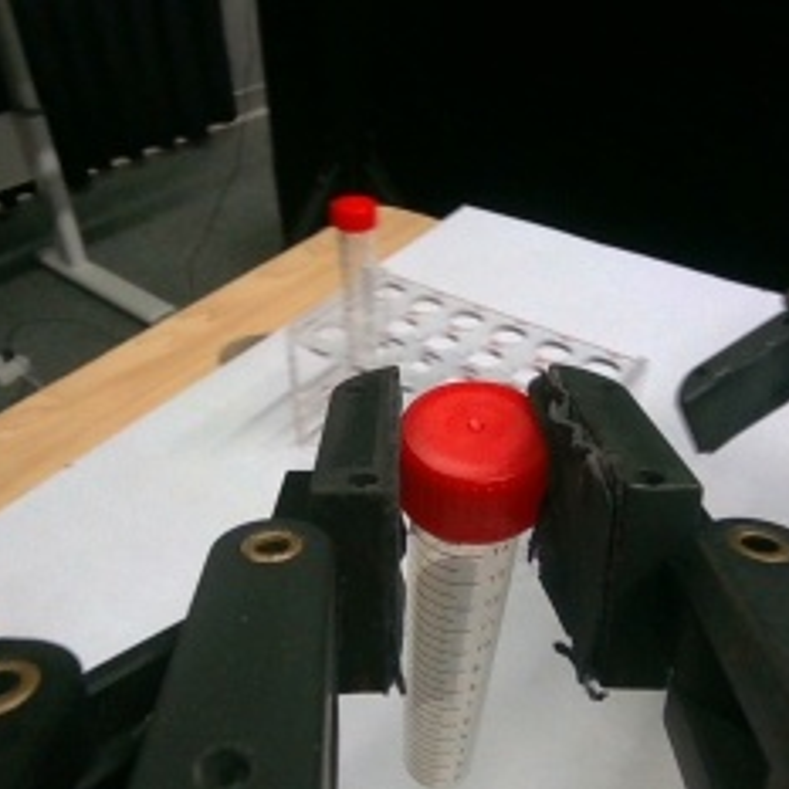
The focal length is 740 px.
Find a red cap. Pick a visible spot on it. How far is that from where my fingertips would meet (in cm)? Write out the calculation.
Where the fingertips would meet: pixel (465, 456), depth ≈ 11.4 cm
Red cap: pixel (475, 448), depth ≈ 8.6 cm
Forward = object depth - fingertip depth = 8.6 - 11.4 = -2.8 cm
Right of the fingertips ≈ -0.1 cm
Down from the fingertips ≈ -0.3 cm
Total distance = sqrt(forward^2 + right^2 + down^2) = sqrt((-2.8)^2 + (-0.1)^2 + (-0.3)^2) = 2.8 cm
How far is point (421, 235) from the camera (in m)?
0.594
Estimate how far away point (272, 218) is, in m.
2.027
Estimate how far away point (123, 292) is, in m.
1.657
